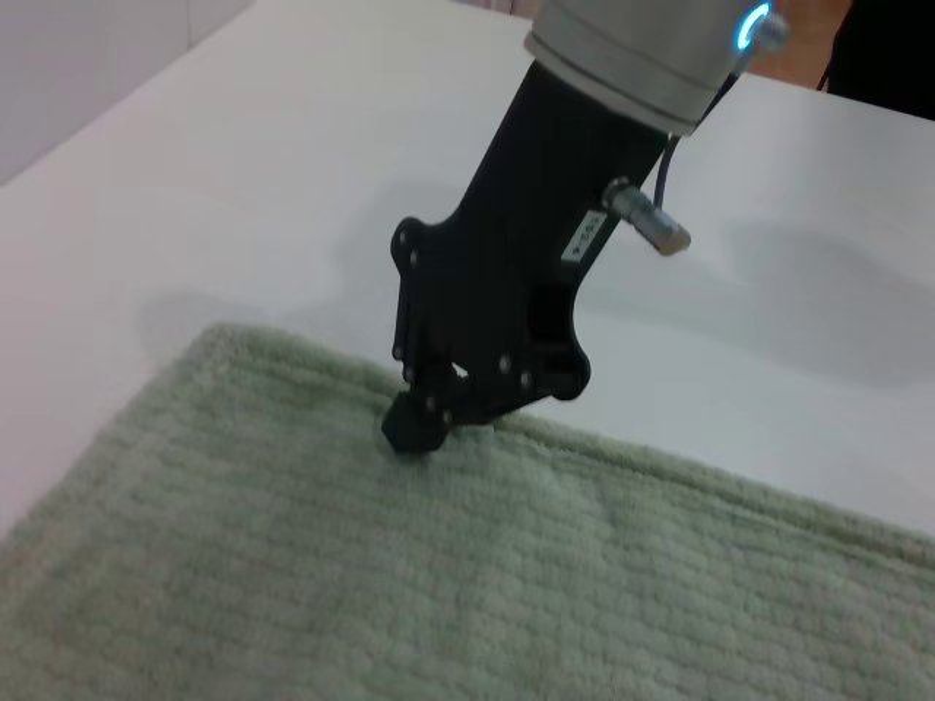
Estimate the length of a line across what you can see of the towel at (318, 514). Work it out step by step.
Actual size ≈ 28.1 cm
Opposite edges: (29, 514), (849, 514)
Size in pixels = 849 - 29 = 820 px
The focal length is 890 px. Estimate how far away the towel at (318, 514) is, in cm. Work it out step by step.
Depth = focal length · actual size / size in pixels = 890 · 28.1 / 820 = 30.5 cm
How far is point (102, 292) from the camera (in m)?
0.38
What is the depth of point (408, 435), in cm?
31.8
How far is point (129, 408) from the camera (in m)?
0.33
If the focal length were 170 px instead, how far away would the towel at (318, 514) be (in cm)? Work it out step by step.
Depth = focal length · actual size / size in pixels = 170 · 28.1 / 820 = 5.8 cm
